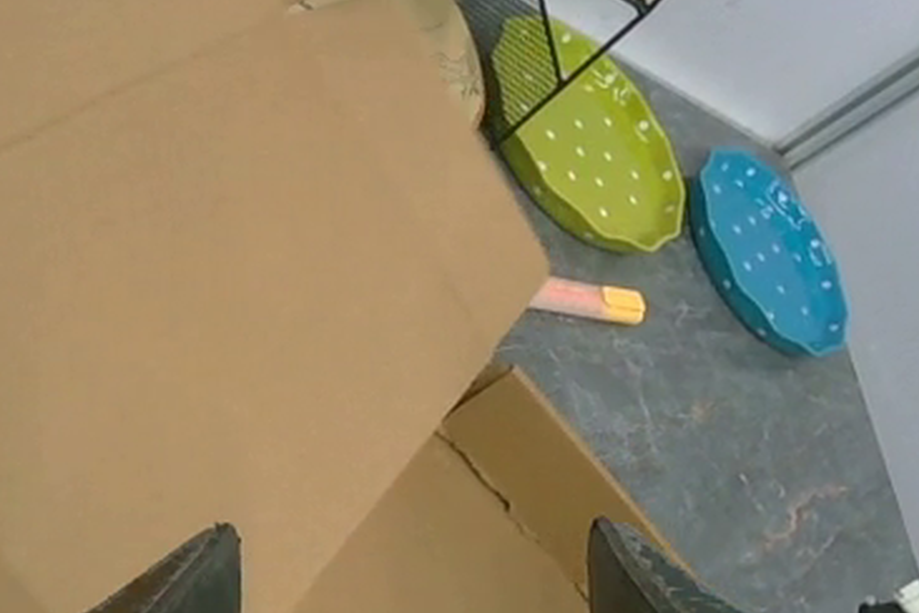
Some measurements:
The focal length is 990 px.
> State the distance between the gripper fingertips and the box at (111, 252).
20.8 centimetres.
